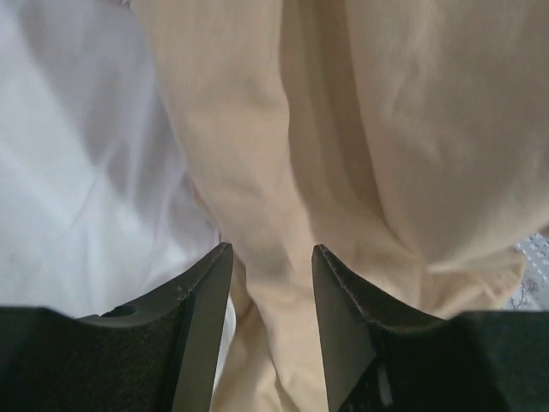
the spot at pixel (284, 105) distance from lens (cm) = 15.3
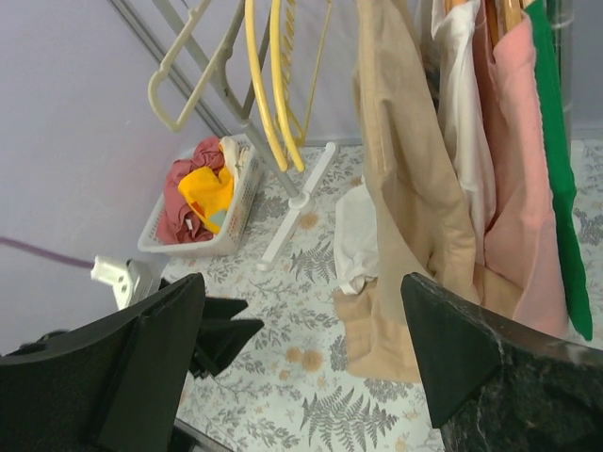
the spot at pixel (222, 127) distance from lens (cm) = 112.9
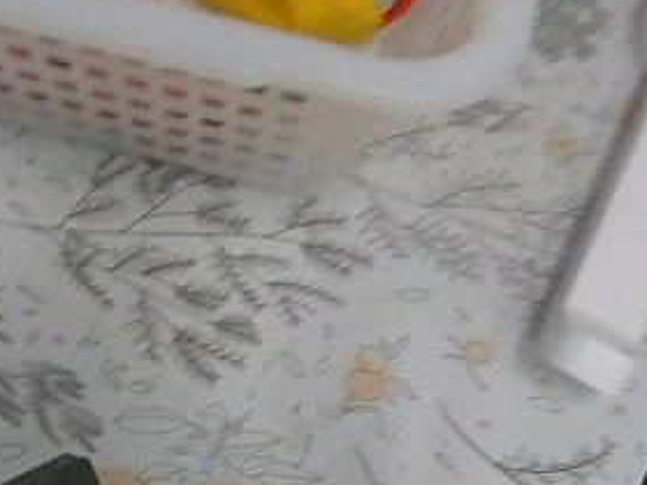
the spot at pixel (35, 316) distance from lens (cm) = 28.1
